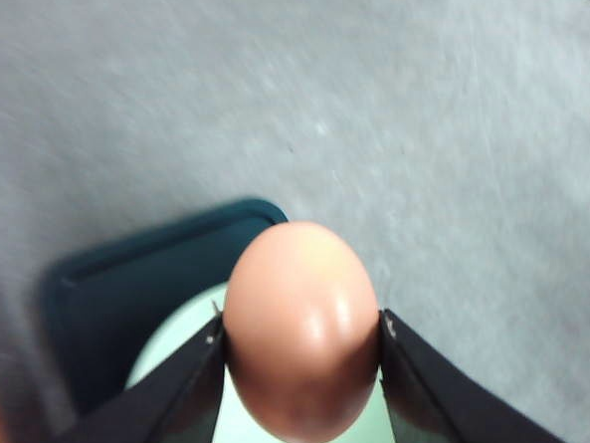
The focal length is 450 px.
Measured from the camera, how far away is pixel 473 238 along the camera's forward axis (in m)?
0.39

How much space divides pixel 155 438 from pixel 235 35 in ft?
1.37

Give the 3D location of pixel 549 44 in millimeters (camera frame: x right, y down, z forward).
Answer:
(337, -234, 589)

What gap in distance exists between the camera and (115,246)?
295 mm

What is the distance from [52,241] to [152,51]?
0.19 meters

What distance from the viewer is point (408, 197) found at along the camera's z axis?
0.39 meters

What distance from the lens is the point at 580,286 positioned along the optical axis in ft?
1.30

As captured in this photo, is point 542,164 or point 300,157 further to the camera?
point 542,164

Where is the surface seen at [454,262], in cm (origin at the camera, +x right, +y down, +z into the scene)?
(13.1, 3.4, 37.0)

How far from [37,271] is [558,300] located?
1.299 ft

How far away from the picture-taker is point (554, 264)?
1.314 feet

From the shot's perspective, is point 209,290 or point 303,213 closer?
point 209,290

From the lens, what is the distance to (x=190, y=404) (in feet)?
0.30

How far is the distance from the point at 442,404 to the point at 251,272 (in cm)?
5.9

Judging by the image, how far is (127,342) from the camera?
272 mm

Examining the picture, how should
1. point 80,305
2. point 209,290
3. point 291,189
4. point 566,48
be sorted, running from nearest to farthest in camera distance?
point 80,305 → point 209,290 → point 291,189 → point 566,48

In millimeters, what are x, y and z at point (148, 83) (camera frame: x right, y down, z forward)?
(-121, -114, 377)

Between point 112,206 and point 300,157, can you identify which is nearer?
point 112,206

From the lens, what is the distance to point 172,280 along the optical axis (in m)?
0.30

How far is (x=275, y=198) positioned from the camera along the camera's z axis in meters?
0.35

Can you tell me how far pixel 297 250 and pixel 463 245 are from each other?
0.970 ft

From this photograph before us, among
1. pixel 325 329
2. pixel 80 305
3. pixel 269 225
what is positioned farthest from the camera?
pixel 269 225

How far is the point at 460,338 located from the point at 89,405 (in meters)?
0.25
